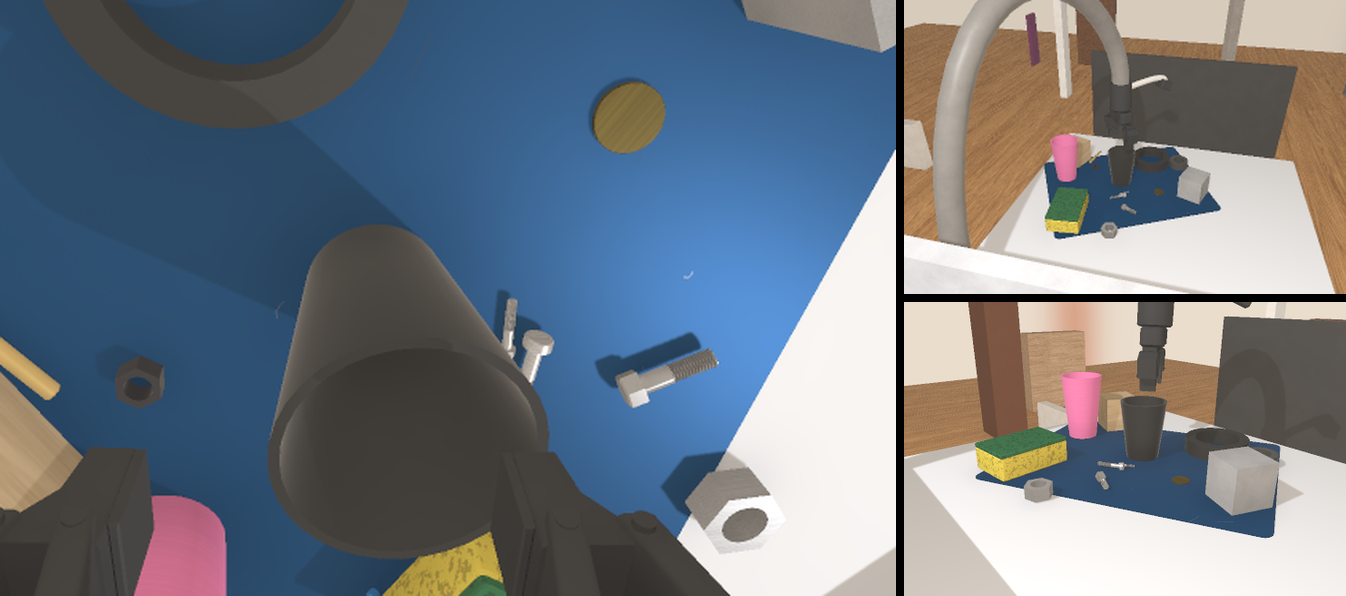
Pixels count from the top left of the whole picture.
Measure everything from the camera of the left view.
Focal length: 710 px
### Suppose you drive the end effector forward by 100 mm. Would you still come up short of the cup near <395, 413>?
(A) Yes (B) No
B

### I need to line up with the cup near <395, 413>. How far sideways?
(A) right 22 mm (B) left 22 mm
A

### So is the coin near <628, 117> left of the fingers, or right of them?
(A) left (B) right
B

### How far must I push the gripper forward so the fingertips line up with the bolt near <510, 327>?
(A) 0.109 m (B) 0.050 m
A

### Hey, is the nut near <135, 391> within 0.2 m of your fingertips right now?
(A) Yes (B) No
A

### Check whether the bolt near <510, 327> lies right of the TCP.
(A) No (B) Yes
B

